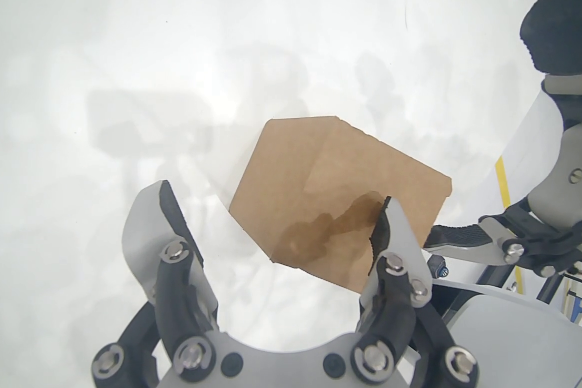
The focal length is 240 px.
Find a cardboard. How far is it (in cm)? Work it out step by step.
Position in the image: (314, 186)
Edges: (299, 267), (370, 136)
Apparent size = sqrt((370 - 299)**2 + (267 - 136)**2) = 149 px
Actual size ~ 7.6 cm
Distance from the camera = focal length * actual size / apparent size = 240 * 7.6 / 149 = 12.2 cm
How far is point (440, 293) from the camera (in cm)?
62.6
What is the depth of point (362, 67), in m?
0.21
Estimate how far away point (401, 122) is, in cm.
25.6
